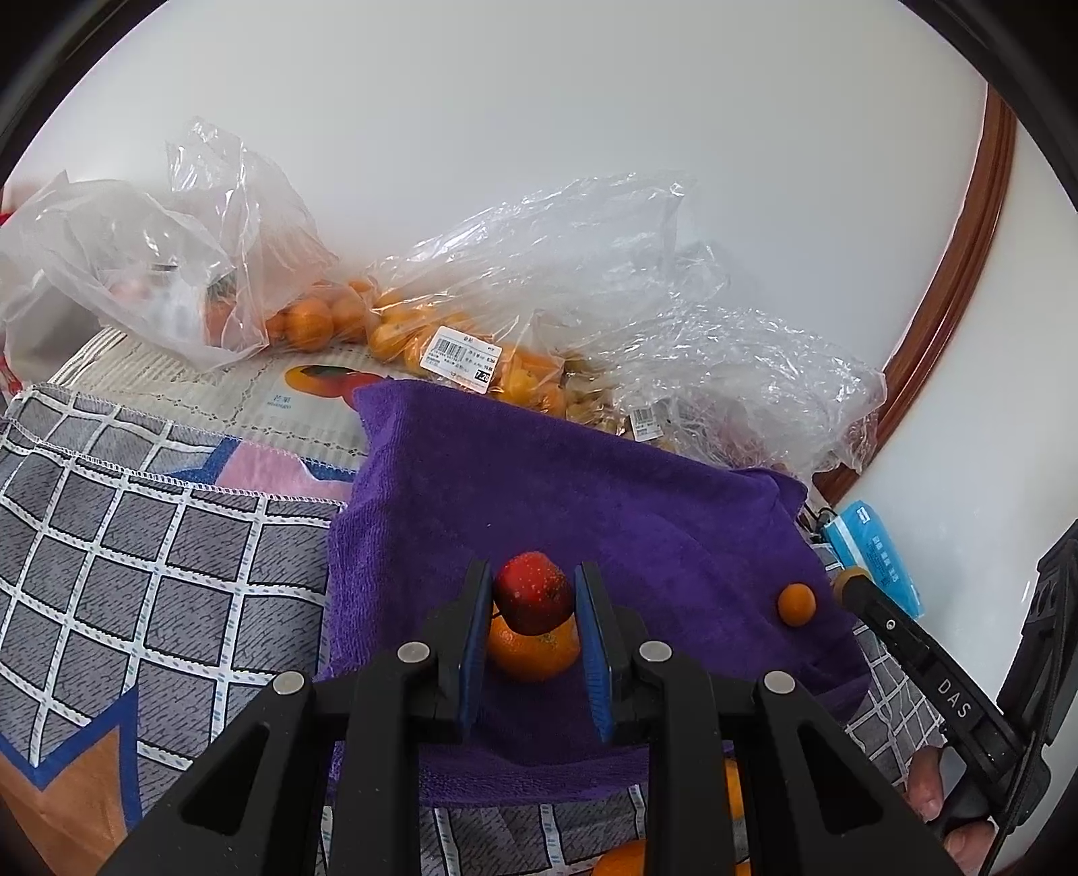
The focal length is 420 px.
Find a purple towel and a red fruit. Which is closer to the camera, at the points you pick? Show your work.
Purple towel: pixel (462, 476), depth ≈ 22.6 cm
Red fruit: pixel (533, 594), depth ≈ 11.3 cm
Depths: 11.3 < 22.6
Closer: red fruit
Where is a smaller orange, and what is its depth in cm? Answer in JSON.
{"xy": [350, 315], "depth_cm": 29.1}
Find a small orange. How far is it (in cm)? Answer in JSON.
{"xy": [795, 600], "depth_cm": 25.1}
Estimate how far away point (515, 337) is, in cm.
30.3
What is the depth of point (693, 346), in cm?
31.8
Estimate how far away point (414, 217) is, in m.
0.311
